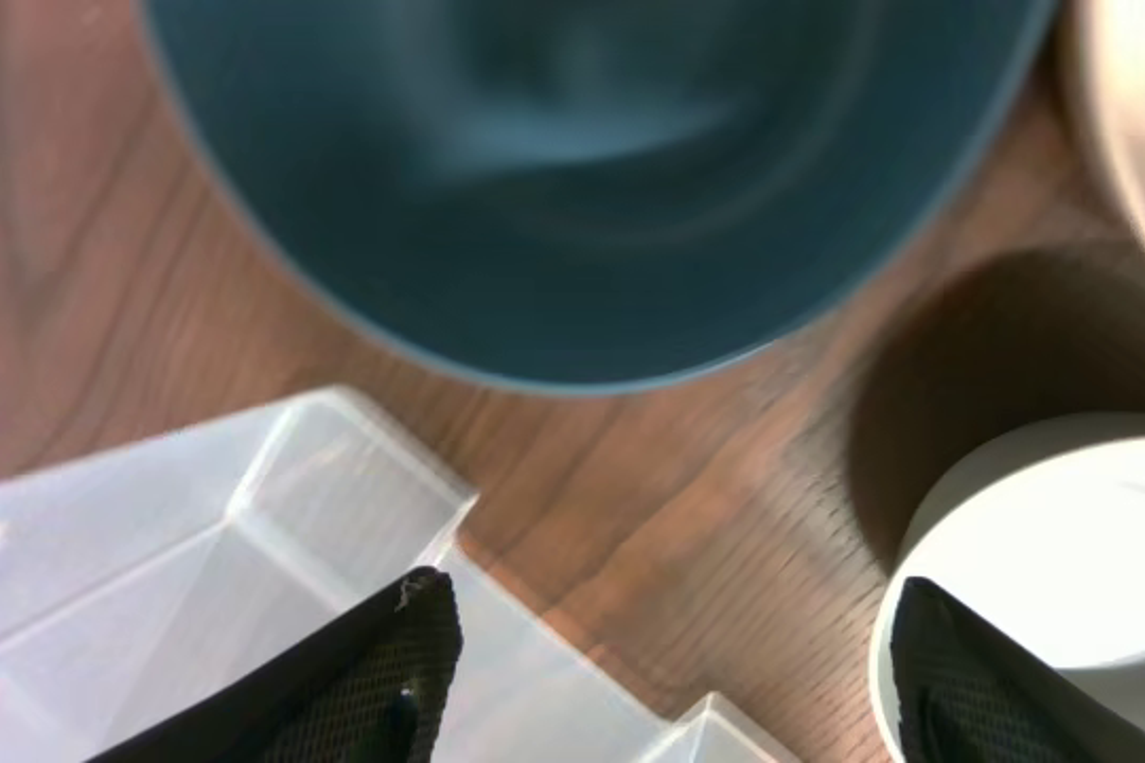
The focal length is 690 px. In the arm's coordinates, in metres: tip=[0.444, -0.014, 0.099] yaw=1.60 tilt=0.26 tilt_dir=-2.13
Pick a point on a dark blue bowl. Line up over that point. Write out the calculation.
Dark blue bowl: pixel (579, 246)
Spot straight below the gripper: (752, 396)
Gap right in the picture ≈ -0.048 m
Gap up in the picture ≈ 0.042 m
Picture right, in the arm's axes = (cos(yaw), sin(yaw)) = (cos(1.60), sin(1.60)) = (-0.029, 1.000)
Picture up, in the arm's axes = (-sin(yaw), cos(yaw)) = (-1.000, -0.029)
Move = gap right × picture right + gap up × picture up = -0.048 × (-0.029, 1.000) + 0.042 × (-1.000, -0.029) = (-0.041, -0.049) m
New position = tip + move = (0.444, -0.014) + (-0.041, -0.049) = (0.403, -0.063) m
Length of the move = √((-0.041)² + (-0.049)²) = 0.064 m
Lined up before moving (within 0.02 m)? 0.064 ≥ 0.02, so no
